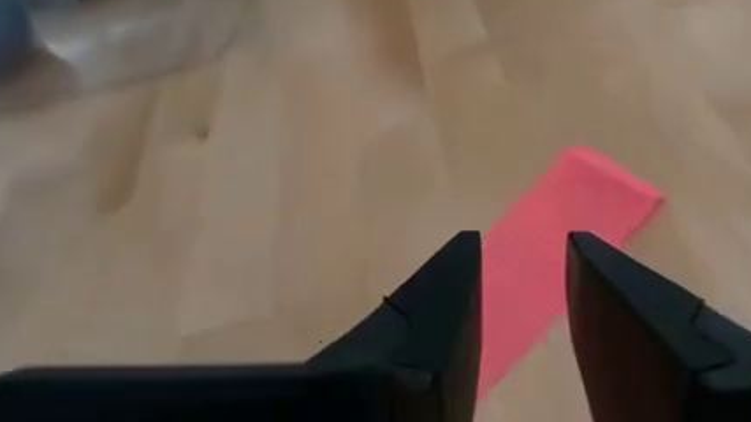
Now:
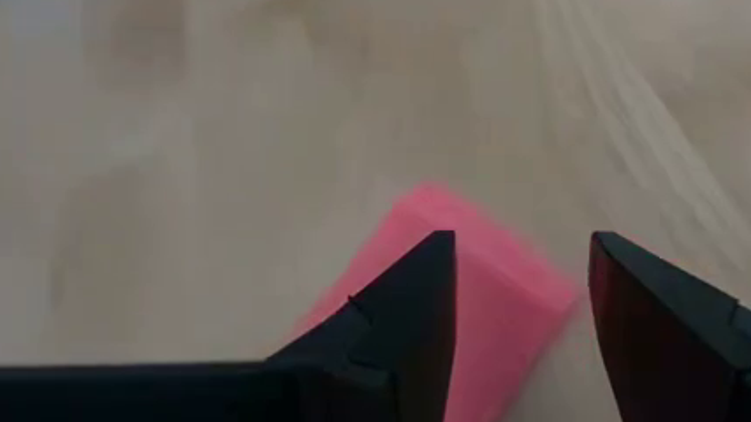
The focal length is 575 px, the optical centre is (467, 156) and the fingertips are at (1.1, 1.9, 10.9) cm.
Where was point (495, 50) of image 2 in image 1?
[616, 81]
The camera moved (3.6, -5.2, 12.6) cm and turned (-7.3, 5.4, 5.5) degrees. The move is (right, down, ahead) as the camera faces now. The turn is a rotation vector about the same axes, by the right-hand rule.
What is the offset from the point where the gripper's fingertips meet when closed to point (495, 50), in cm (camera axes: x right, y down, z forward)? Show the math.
In image 1: (616, 81)
Lens distortion: small
Corrected for the turn = (616, 81) rotated by (7.3, -5.4, -5.5) degrees = (551, -5)
Parallax in x = 551 − 495 = 56 px
Pixels from centre = 551 − 467 = 84 px
Depth = (focal length × move right − pixels from centre × move ahead) ÷ parallax = (575 × 3.6 − 84 × 12.6) ÷ 56 = (2070 − 1058.4) ÷ 56 = 1011.6 ÷ 56 = 18.1 cm
Right of the camera = (x − centre x) × depth ÷ focal length = (495 − 467) × 18.1 ÷ 575 = 0.9 cm
Down from the camera = (y − centre y) × depth ÷ focal length = (50 − 156) × 18.1 ÷ 575 = -3.3 cm
Offset = (right, down, depth) − fingertips = (0.9, -3.3, 18.1) − (1.1, 1.9, 10.9) = (-0.2, -5.2, 7.2) cm
Between the fingers? no
